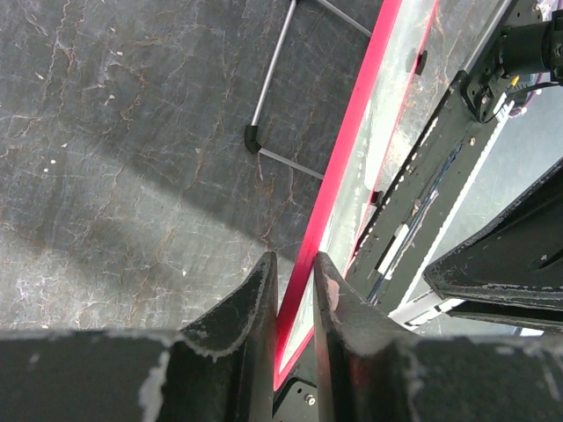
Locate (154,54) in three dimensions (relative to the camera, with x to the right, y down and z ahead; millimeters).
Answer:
(-95, -118, 290)

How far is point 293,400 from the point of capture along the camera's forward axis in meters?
0.422

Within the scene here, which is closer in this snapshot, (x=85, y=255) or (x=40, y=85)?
(x=40, y=85)

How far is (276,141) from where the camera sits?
359 millimetres

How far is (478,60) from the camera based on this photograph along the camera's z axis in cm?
48.6

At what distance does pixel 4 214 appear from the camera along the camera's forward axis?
26.2 centimetres

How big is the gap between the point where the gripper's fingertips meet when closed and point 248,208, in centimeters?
21.2

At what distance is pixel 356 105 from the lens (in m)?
0.136

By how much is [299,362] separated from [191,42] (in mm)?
341

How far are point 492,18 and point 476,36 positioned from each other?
0.041 metres

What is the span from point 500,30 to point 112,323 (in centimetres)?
57.3

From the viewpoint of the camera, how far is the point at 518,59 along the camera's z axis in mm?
478

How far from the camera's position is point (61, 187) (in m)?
0.276

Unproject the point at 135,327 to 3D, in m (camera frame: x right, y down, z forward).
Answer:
(-0.122, 0.098, 0.323)

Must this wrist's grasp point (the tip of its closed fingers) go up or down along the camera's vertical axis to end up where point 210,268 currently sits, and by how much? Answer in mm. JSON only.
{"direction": "down", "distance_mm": 33}

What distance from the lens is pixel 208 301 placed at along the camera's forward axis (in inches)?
13.91

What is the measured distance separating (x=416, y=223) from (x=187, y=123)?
31.7 cm

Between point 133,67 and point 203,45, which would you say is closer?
point 133,67

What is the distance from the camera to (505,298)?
127 millimetres

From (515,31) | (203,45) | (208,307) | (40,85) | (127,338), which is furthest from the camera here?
(515,31)

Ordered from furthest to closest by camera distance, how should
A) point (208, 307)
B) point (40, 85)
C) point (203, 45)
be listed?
point (208, 307)
point (203, 45)
point (40, 85)

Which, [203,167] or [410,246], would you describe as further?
[410,246]

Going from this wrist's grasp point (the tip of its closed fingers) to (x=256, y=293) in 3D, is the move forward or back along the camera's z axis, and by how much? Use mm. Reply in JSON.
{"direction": "back", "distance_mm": 48}

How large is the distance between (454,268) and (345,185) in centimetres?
5.4

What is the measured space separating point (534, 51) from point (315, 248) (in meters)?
0.491

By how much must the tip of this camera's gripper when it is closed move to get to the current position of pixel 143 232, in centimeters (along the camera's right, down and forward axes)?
(-11.6, -0.2, 16.2)

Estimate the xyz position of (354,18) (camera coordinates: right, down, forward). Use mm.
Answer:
(73, -192, 376)
